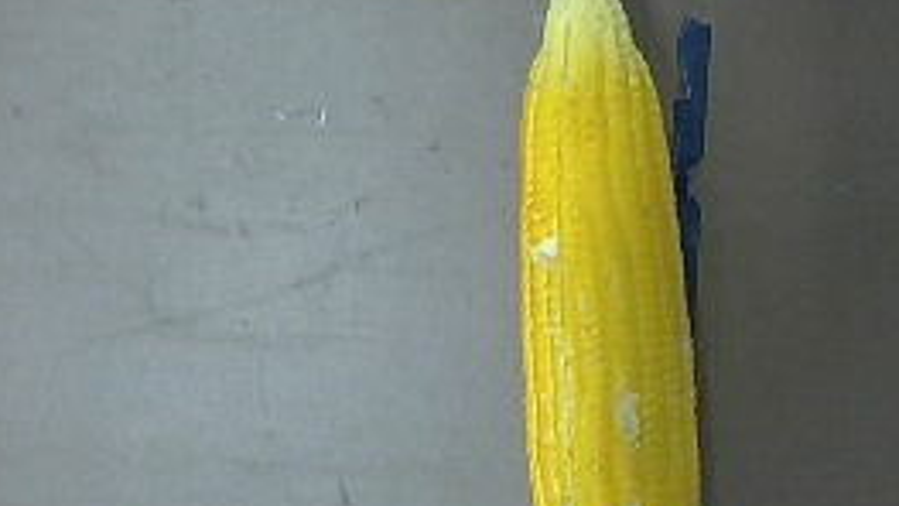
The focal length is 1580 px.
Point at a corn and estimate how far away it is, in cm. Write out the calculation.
Position in the image: (613, 453)
Opposite edges: (520, 269), (681, 260)
Size in pixels = √((681 - 520)² + (269 - 260)²) = 161 px
True size ≈ 4.7 cm
Distance = focal length × true size / size in pixels = 1580 × 4.7 / 161 = 46.1 cm
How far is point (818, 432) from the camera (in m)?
0.507
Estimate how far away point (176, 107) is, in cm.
49.1
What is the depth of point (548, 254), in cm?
45.2
